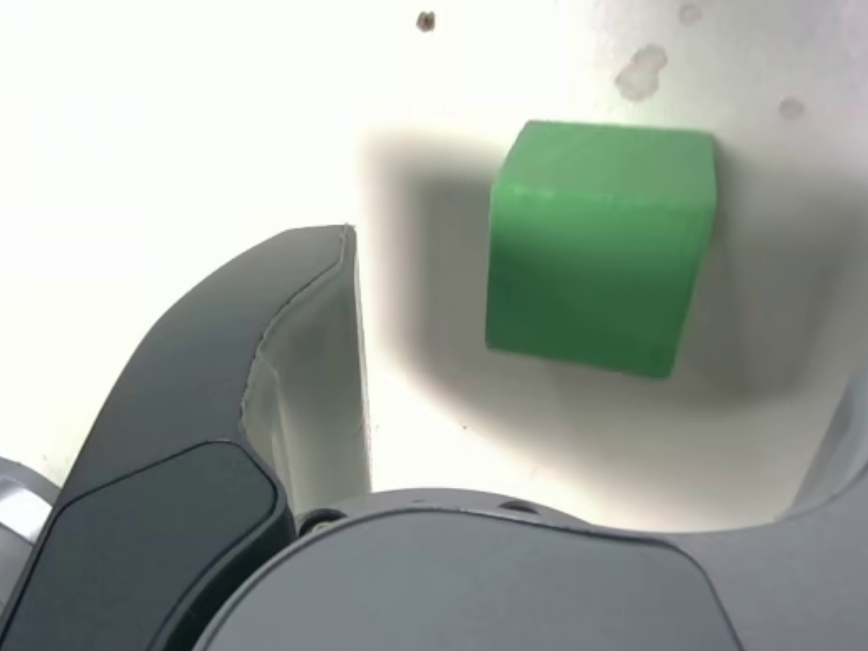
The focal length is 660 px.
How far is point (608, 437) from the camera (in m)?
0.195
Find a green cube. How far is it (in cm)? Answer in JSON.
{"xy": [596, 247], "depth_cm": 12.4}
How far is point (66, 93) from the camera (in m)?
0.211
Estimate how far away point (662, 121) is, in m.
0.144
